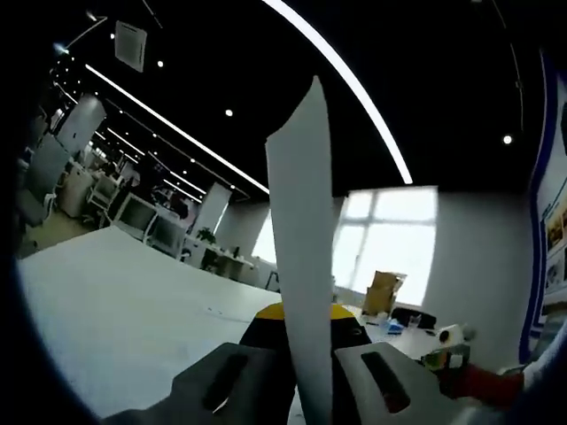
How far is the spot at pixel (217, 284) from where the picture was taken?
0.77 m

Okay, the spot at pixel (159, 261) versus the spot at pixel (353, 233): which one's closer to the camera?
the spot at pixel (159, 261)

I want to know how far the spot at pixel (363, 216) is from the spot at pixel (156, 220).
2.95 m

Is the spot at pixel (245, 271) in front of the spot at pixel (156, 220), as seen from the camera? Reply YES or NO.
NO

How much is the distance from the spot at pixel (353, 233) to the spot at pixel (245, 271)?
2.10 m

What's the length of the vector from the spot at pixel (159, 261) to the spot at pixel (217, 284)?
0.29 m

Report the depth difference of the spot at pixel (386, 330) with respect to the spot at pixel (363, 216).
-2.20 m

